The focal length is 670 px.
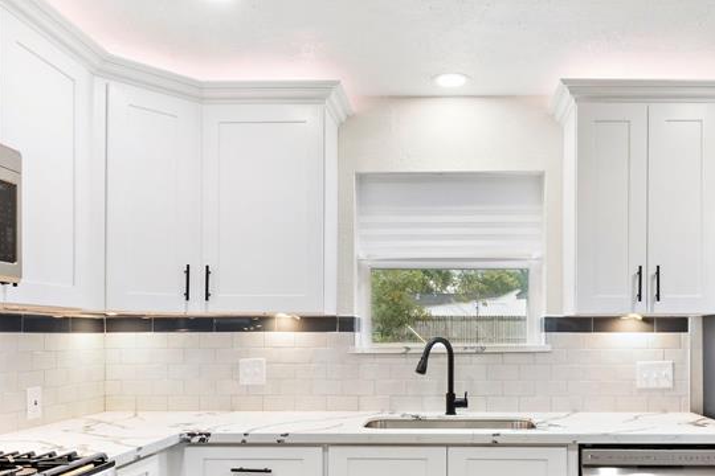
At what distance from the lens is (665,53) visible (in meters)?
2.85

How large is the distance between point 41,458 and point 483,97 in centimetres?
251

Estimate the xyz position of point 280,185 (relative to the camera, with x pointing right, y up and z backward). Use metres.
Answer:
(-0.33, 0.22, -3.12)

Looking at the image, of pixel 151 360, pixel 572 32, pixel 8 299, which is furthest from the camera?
pixel 151 360

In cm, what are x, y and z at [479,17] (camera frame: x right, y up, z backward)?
(48, 83, -261)

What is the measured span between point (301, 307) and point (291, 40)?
113 centimetres

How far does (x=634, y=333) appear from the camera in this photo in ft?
10.4

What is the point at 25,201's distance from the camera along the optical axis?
8.06 ft

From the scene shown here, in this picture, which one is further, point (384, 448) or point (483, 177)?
point (483, 177)

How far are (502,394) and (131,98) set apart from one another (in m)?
2.15

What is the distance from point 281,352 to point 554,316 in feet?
4.55

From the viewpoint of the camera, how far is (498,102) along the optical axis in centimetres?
343

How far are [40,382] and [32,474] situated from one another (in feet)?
3.89

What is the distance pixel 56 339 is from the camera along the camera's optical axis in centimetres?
307

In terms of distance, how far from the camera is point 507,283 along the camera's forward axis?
342 centimetres

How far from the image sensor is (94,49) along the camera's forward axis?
9.42 ft

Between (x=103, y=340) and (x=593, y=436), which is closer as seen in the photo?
(x=593, y=436)

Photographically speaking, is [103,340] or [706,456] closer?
[706,456]

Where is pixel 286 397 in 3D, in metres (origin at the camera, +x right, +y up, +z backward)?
(-0.34, -0.81, -3.35)

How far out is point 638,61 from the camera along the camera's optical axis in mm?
2954

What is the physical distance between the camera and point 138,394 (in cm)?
341

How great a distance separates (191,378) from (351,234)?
1.08 m

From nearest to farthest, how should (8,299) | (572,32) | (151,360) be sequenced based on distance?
(8,299), (572,32), (151,360)
